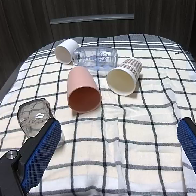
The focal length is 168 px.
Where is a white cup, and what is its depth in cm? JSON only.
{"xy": [66, 50], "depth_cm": 49.8}
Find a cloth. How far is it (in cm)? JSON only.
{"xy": [130, 146], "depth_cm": 29.7}
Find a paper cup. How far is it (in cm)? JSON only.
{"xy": [124, 76], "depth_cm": 38.4}
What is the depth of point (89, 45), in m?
0.62
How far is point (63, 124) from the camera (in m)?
0.34
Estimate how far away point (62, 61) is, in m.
0.53
